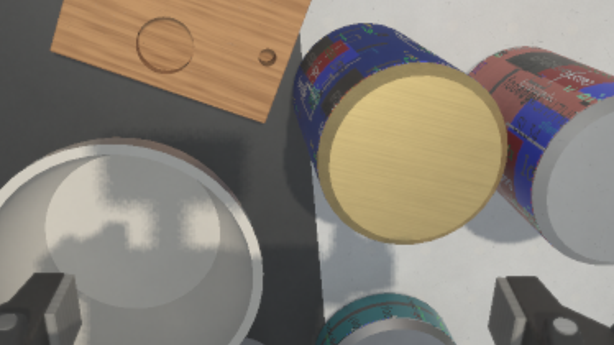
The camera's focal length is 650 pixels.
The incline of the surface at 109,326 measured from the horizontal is 64°.
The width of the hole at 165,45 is 1 inch.
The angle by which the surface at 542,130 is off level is 90°.
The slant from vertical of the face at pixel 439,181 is 90°.
